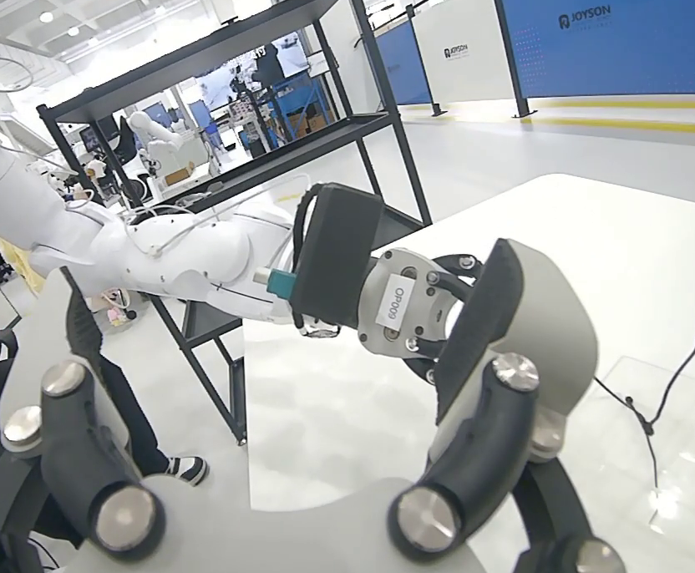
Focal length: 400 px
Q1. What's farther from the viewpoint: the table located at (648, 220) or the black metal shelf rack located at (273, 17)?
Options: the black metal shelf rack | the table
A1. the black metal shelf rack

